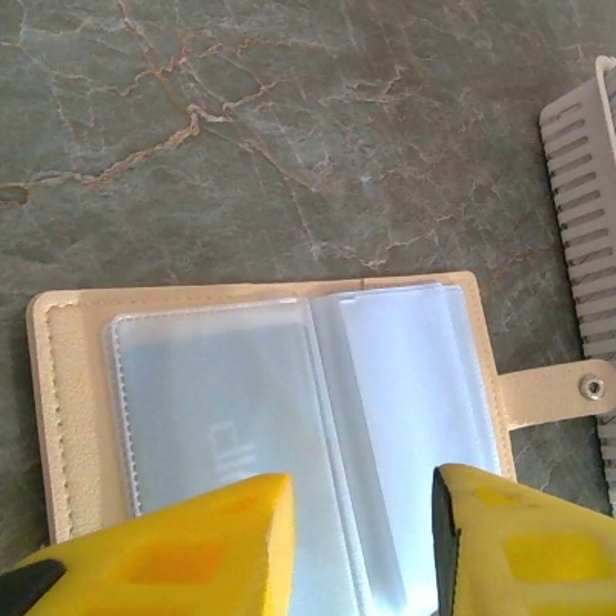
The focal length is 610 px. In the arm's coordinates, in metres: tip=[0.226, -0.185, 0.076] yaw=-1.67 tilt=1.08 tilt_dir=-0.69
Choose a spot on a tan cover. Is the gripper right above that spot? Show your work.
Tan cover: at (68, 320)
Where the gripper would land: (160, 503)
Gap right in the image ≈ -0.029 m
Gap up in the image ≈ 0.036 m
Image right, in the arm's axes = (cos(yaw), sin(yaw)) = (cos(-1.67), sin(-1.67)) = (-0.099, -0.995)
Image up, in the arm's axes = (-sin(yaw), cos(yaw)) = (0.995, -0.099)
Move = gap right × image right + gap up × image up = -0.029 × (-0.099, -0.995) + 0.036 × (0.995, -0.099) = (0.039, 0.025) m
Target = tip + move = (0.226, -0.185) + (0.039, 0.025) = (0.265, -0.160) m
Length of the move = √(0.039² + 0.025²) = 0.046 m
Lined up (within 0.02 m)? 0.046 ≥ 0.02, so no
